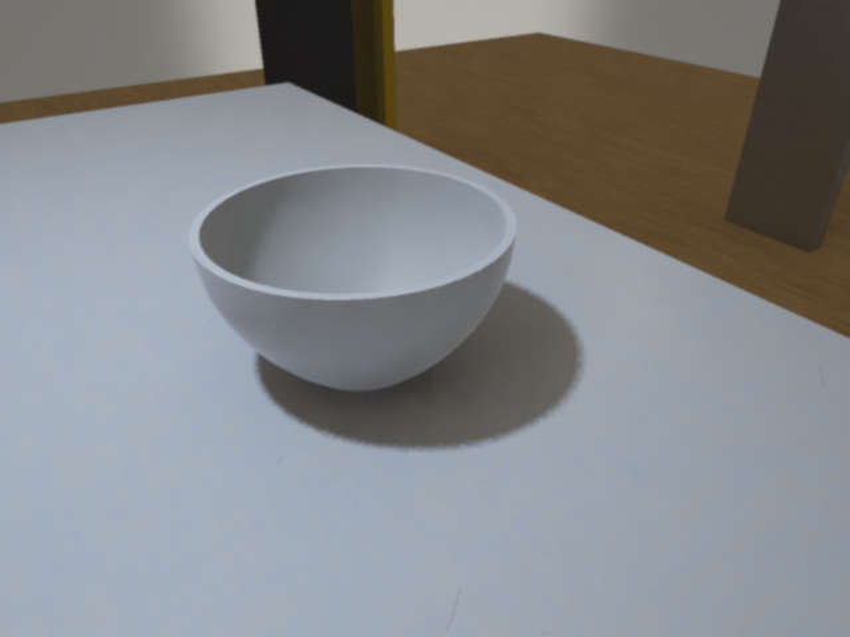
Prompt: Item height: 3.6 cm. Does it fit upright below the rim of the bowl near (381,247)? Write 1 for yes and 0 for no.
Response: 1

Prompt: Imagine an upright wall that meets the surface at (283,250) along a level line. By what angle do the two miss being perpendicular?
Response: 64°

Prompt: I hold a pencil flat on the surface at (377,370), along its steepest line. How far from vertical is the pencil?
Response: 32°

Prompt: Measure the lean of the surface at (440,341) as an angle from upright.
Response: 24°

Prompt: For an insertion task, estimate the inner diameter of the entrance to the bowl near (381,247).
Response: 14.5 cm

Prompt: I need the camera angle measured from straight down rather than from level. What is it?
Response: 58°

